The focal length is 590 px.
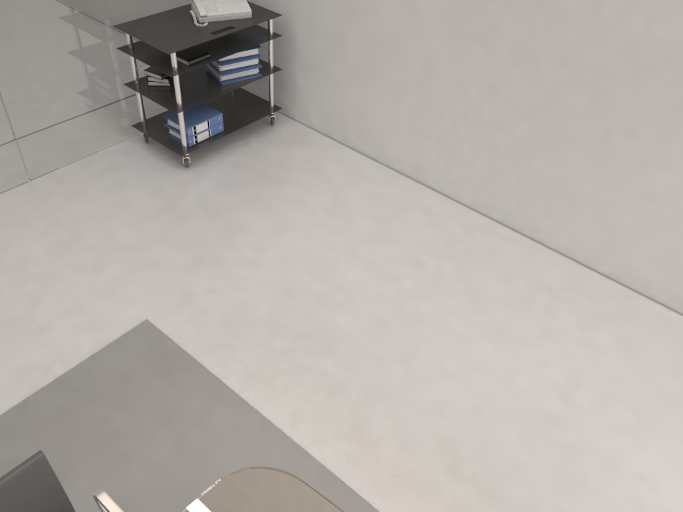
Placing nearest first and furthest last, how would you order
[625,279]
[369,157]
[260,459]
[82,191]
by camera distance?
[260,459], [625,279], [82,191], [369,157]

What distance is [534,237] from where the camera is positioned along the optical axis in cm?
383

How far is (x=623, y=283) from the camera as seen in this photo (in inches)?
141

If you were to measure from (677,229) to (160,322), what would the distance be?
282 centimetres

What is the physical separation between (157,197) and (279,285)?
3.76 ft

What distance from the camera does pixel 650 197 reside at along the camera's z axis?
3.22m

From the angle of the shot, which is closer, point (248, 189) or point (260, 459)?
point (260, 459)

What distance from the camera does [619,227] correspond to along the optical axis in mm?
3419

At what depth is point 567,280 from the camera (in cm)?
358

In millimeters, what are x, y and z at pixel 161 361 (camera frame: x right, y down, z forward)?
(-890, 523, 2927)

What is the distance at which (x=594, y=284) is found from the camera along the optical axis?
11.7 feet

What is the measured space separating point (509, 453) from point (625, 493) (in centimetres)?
51

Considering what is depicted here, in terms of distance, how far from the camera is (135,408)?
8.94 ft

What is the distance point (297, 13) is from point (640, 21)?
2298 millimetres

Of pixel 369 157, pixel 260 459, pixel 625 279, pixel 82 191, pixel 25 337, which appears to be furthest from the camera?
pixel 369 157

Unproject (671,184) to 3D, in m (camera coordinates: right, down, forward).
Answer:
(1.74, -0.38, 3.11)

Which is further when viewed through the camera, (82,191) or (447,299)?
(82,191)

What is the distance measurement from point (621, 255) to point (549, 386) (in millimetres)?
1036

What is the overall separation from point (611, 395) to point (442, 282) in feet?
3.51

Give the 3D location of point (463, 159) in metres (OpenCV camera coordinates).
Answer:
(0.80, -0.64, 3.90)

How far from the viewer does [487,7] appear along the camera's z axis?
10.8ft

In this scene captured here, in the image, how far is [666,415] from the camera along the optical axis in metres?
2.91

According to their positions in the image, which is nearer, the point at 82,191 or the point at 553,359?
the point at 553,359
